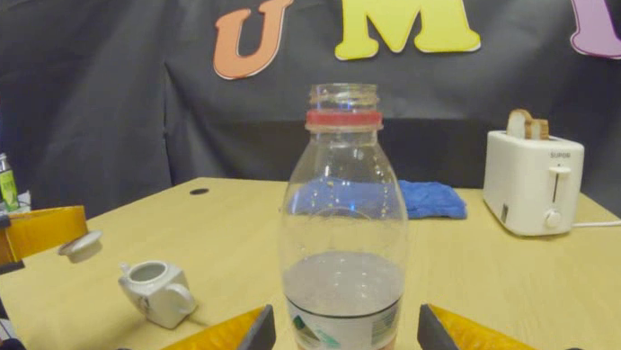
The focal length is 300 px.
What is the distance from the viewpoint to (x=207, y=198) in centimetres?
70.0

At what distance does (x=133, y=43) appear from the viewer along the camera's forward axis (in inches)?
39.14

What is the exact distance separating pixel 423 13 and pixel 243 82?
1.925 feet

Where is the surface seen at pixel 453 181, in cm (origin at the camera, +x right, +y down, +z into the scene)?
(32.6, 1.0, 62.2)

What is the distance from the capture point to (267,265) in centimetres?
35.0

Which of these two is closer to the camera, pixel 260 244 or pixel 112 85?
pixel 260 244

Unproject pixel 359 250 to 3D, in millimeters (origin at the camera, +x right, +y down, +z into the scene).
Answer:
(19, 33, 112)

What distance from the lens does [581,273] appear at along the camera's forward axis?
0.222 meters

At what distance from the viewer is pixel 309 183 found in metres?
0.118

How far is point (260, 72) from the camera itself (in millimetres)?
857

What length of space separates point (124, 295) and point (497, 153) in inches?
24.10

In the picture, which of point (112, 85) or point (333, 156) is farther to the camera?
point (112, 85)

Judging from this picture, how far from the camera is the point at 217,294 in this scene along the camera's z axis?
0.289 meters

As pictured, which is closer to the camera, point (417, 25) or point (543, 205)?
point (543, 205)

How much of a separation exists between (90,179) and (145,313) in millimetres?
1013

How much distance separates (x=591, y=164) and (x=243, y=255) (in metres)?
0.703

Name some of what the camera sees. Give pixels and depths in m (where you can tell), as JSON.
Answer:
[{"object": "open teapot", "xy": [157, 291], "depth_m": 0.215}, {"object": "water bottle", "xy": [342, 250]}, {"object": "lid", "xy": [80, 246]}]

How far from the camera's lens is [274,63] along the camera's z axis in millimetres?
825
